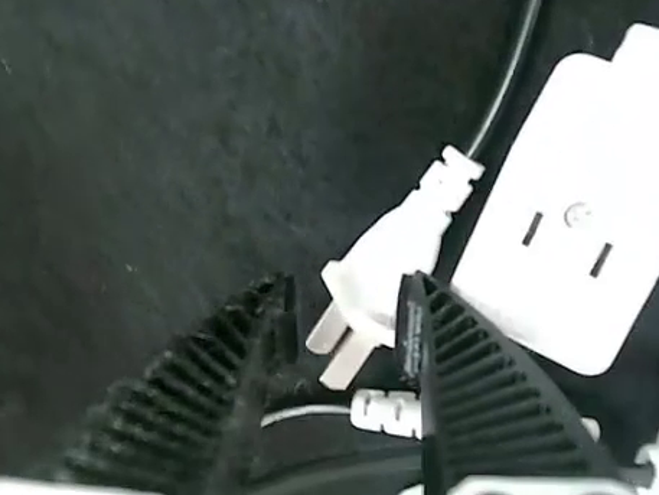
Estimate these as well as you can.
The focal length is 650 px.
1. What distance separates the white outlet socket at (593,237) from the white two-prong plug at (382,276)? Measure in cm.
approximately 4.2 centimeters
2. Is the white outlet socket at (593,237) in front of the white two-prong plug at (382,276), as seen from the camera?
yes
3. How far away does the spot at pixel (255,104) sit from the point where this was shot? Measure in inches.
approximately 5.0 inches
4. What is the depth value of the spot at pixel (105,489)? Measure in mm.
approximately 82 millimeters
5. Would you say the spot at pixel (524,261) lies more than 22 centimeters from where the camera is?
no
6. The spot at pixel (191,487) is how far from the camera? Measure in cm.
approximately 8.4 centimeters
